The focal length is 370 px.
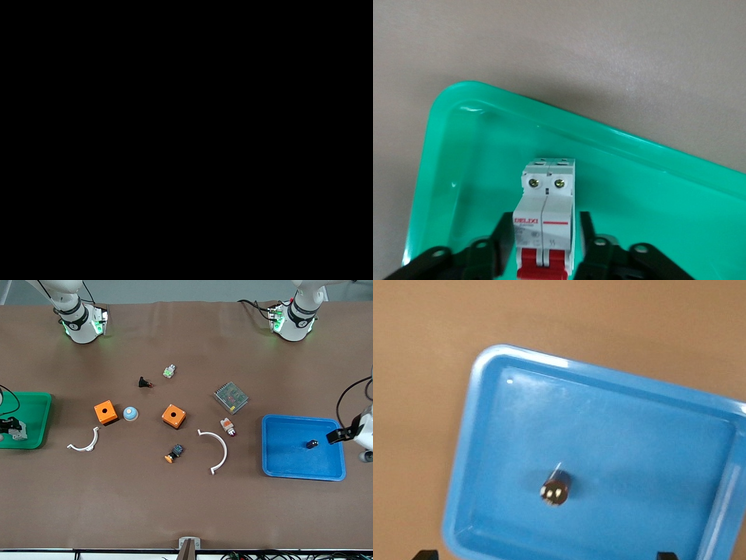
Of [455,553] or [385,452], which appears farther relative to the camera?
[385,452]

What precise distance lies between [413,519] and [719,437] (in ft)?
1.297

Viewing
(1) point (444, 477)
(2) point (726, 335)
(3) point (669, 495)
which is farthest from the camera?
(1) point (444, 477)

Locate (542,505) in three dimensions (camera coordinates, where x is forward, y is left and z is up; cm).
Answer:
(45.3, 2.1, -10.6)

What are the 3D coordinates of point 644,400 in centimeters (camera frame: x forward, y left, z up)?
(42.4, -9.8, 2.2)

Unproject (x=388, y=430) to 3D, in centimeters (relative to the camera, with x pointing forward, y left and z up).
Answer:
(46.8, 21.5, -1.4)

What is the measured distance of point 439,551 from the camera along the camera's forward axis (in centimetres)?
47.9

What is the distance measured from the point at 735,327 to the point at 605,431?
18.4 centimetres

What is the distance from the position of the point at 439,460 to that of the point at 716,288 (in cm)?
38.1

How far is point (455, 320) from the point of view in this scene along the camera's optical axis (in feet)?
1.446

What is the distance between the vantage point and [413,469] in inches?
18.49

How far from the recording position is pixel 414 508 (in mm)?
476

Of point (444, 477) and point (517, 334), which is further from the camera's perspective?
point (444, 477)

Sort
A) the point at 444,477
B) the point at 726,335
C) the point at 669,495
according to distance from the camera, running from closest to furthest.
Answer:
1. the point at 726,335
2. the point at 669,495
3. the point at 444,477

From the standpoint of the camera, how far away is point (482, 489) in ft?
1.511

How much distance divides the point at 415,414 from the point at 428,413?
0.017 metres

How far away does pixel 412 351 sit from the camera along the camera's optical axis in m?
0.452

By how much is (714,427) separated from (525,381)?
0.740 ft

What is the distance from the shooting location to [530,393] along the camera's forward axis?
439 mm

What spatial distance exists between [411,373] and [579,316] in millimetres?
215

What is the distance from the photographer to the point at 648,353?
1.370ft

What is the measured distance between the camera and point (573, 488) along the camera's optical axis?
44.6 centimetres

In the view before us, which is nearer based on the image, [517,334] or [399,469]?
[517,334]
